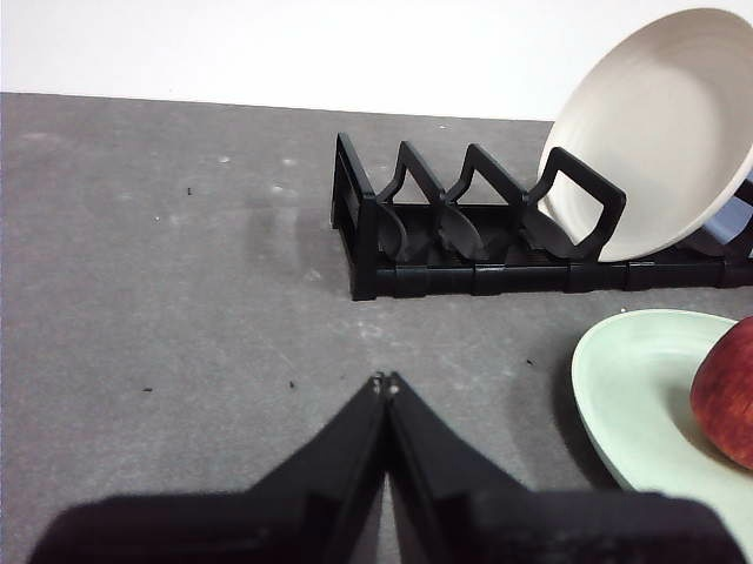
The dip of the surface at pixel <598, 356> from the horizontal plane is 49°.
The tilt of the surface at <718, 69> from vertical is 6°.
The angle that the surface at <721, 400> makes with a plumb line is 7°.
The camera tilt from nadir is 57°.
